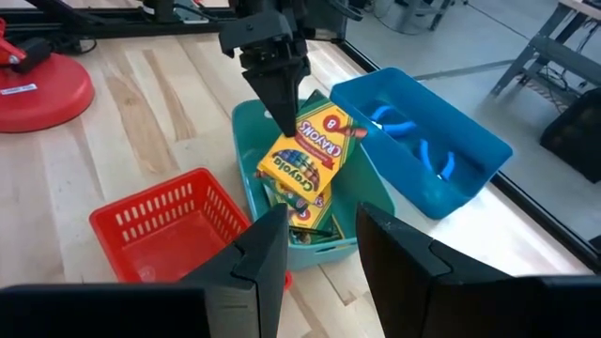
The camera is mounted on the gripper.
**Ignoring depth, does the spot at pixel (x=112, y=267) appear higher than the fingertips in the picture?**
No.

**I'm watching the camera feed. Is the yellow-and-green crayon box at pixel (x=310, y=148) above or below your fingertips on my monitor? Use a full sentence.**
In the shot, the yellow-and-green crayon box at pixel (x=310, y=148) is above the fingertips.

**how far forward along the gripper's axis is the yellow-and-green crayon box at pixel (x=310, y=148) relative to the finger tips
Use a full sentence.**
Projected onto the approach axis, the distance from the fingertips to the yellow-and-green crayon box at pixel (x=310, y=148) comes to 215 mm.

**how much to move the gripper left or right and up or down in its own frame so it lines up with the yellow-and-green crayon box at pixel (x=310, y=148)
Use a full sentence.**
The sideways and vertical offset from the gripper's axis to the yellow-and-green crayon box at pixel (x=310, y=148) is 1 mm to the right and 40 mm down.

